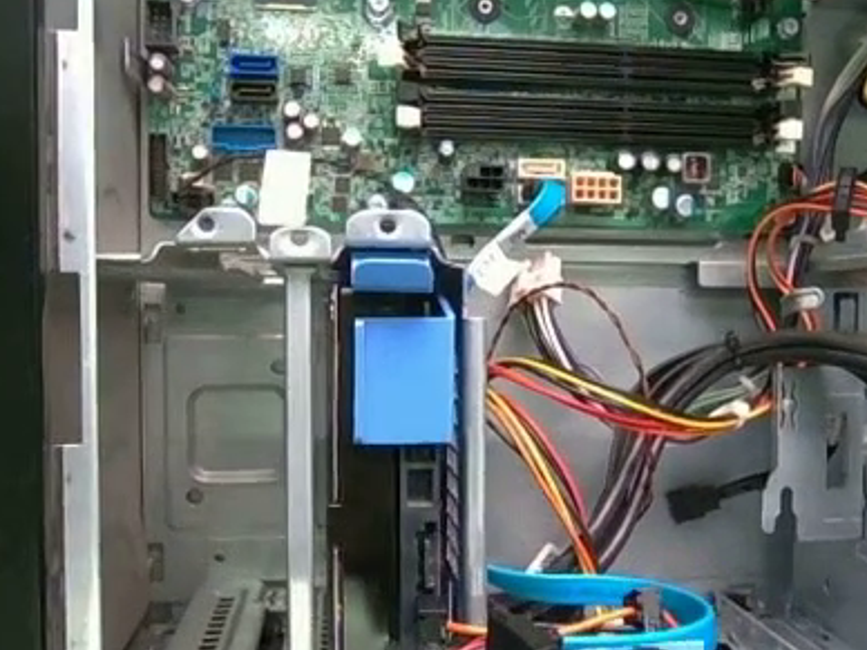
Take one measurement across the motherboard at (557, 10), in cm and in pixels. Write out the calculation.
Physical size ≈ 24.4 cm
Opposite edges: (146, 7), (801, 13)
Size in pixels = √((801 − 146)² + (13 − 7)²) = 655 px
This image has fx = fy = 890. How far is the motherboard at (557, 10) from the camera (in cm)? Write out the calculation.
Distance = focal length × physical size / size in pixels = 890 × 24.4 / 655 = 33.2 cm
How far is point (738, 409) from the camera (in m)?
0.295
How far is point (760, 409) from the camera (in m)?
0.302
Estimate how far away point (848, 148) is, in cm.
36.1
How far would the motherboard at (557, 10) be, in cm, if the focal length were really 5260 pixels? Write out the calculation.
Distance = focal length × physical size / size in pixels = 5260 × 24.4 / 655 = 195.9 cm
